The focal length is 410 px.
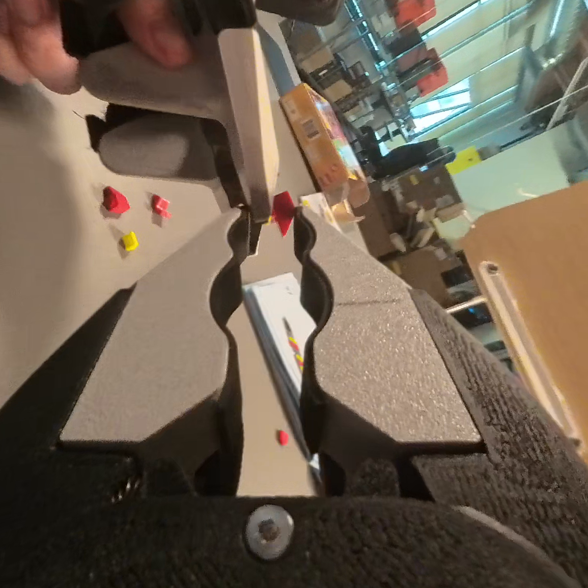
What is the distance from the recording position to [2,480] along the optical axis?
0.199 ft

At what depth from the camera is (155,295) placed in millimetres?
93

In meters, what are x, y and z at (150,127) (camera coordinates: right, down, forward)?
(-0.061, -0.072, 0.162)

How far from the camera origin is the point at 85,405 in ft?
0.232

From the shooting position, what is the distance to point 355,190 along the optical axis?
69.7cm

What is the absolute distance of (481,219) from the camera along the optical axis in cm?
52.8

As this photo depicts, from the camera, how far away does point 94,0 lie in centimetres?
11.8

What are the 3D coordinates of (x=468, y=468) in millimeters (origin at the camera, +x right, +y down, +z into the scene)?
(25, 25, 66)

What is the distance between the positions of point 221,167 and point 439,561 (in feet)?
0.472

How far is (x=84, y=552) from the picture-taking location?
5.1 centimetres

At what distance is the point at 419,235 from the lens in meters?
2.943

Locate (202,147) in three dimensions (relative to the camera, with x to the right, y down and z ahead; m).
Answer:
(-0.039, -0.063, 0.165)

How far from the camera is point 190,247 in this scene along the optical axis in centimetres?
10.8
